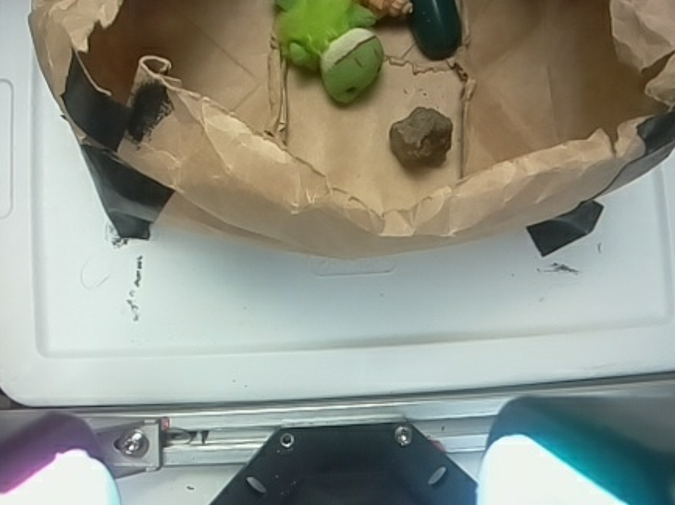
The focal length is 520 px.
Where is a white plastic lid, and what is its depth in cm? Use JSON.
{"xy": [350, 319], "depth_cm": 29.0}
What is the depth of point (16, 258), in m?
0.301
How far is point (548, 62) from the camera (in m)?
0.288
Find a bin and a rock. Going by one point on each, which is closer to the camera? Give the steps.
Bin: at (319, 205), depth ~ 15.2 cm
Rock: at (423, 135), depth ~ 27.0 cm
Depths: 15.2 < 27.0
Closer to the camera: bin
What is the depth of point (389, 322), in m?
0.289
